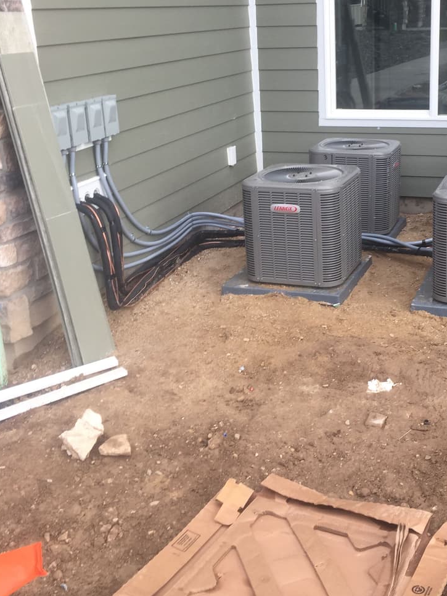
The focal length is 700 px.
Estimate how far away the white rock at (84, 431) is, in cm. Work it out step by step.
Edges: (101, 416), (66, 453)
Physical size: about 19.2 cm
Size in the image = sqrt((101 - 66)^2 + (453 - 416)^2) = 51 px
Distance from the camera = focal length * physical size / size in the image = 700 * 19.2 / 51 = 263.5 cm
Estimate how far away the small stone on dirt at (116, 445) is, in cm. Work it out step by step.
Edges: (98, 449), (131, 449)
Physical size: about 12.6 cm
Size in the image = 131 - 98 = 33 px
Distance from the camera = focal length * physical size / size in the image = 700 * 12.6 / 33 = 267.3 cm
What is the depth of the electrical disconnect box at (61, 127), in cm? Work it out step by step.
Edges: (59, 105), (63, 151)
Physical size: about 23.2 cm
Size in the image = sqrt((63 - 59)^2 + (151 - 105)^2) = 46 px
Distance from the camera = focal length * physical size / size in the image = 700 * 23.2 / 46 = 353.0 cm
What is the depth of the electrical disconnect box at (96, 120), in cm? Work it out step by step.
Edges: (93, 99), (97, 141)
Physical size: about 22.7 cm
Size in the image = sqrt((97 - 93)^2 + (141 - 99)^2) = 42 px
Distance from the camera = focal length * physical size / size in the image = 700 * 22.7 / 42 = 378.3 cm
